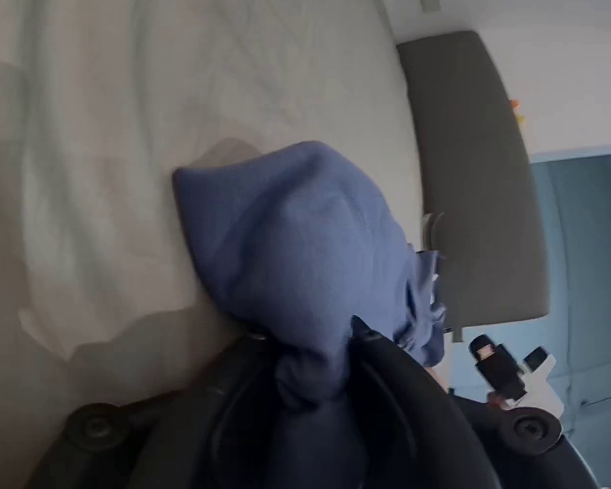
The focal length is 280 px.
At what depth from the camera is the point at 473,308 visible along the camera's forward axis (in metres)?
0.896

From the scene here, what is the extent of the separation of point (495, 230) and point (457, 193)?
0.220 metres

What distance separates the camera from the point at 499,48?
95.7cm

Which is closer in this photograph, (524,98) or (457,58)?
(524,98)

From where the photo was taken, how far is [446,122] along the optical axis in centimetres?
103.5

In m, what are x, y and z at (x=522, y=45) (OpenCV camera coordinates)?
(1.175, -1.008, 0.887)

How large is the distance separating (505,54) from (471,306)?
1.282 meters

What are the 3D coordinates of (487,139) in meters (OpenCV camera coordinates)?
(0.769, -0.414, 0.936)

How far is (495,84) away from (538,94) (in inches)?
9.37

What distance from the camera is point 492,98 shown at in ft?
3.060

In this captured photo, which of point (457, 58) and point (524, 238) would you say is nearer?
point (524, 238)

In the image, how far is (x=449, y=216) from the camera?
988mm

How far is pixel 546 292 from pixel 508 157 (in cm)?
56.1

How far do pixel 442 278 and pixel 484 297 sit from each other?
184 mm

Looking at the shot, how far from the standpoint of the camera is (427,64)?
1111 millimetres

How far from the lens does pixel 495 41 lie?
970 mm

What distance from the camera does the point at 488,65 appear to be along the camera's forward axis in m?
0.944

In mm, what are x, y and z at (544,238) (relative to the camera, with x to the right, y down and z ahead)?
(897, 18, 786)

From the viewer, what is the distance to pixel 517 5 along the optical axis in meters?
0.757

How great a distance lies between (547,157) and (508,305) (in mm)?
688
